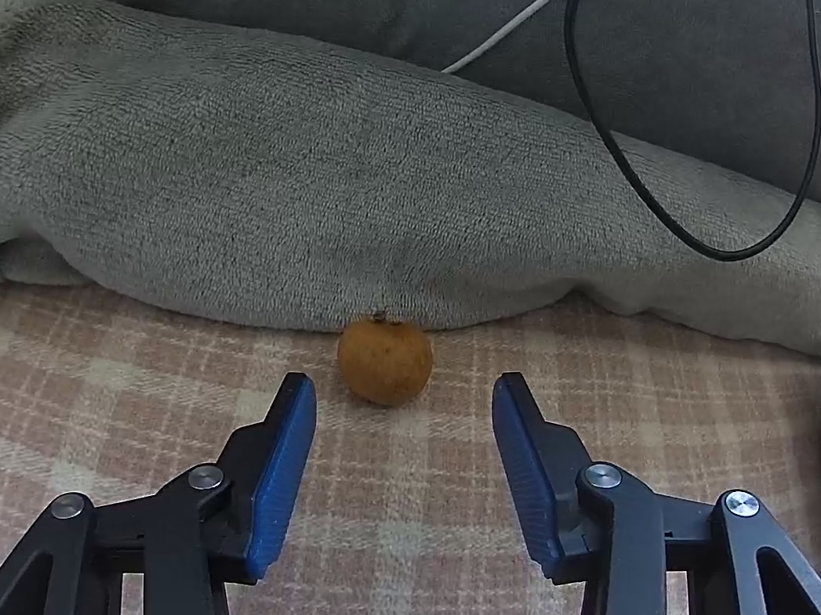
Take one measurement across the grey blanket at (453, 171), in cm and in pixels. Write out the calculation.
Real span: about 8.5 cm
Endpoints: (429, 326), (468, 82)
Span in the image = sqrt((468 - 429)^2 + (326 - 82)^2) = 247 px
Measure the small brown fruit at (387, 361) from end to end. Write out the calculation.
Real span: about 2.9 cm
Endpoints: (337, 350), (431, 372)
Span in the image = sqrt((431 - 337)^2 + (372 - 350)^2) = 97 px
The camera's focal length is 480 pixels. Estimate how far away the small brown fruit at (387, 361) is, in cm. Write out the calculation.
Depth = focal length * real span / span in the image = 480 * 2.9 / 97 = 14.4 cm
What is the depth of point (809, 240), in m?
0.17
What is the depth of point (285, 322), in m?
0.15
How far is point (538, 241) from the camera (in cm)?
15.5
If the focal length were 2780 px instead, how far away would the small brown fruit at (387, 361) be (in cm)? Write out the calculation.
Depth = focal length * real span / span in the image = 2780 * 2.9 / 97 = 83.1 cm
